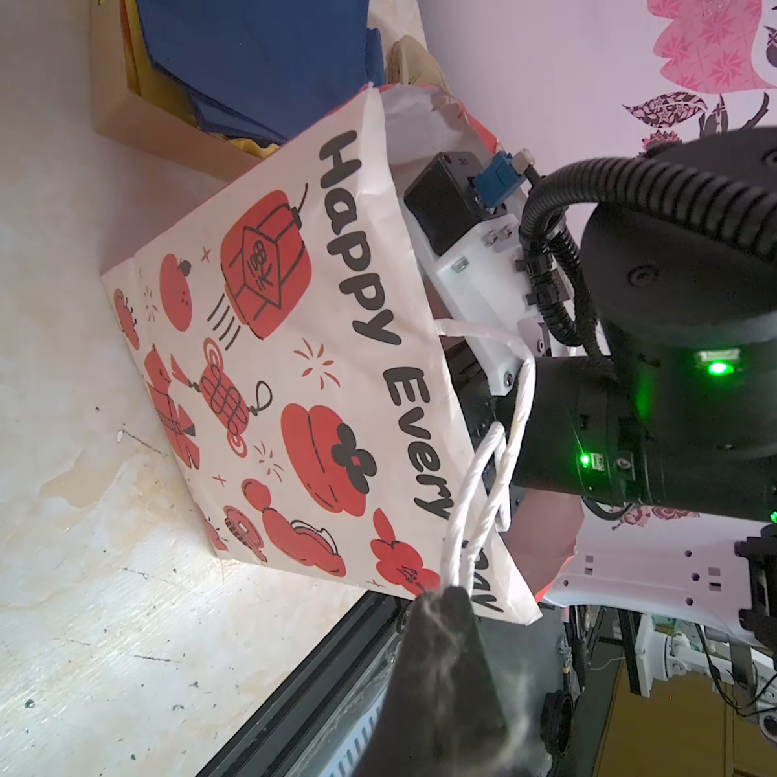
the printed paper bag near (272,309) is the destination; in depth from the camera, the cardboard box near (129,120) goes closer
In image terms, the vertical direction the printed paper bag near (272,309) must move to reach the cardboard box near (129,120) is up.
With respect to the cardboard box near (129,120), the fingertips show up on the right side of the frame.
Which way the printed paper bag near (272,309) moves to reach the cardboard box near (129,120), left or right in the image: left.
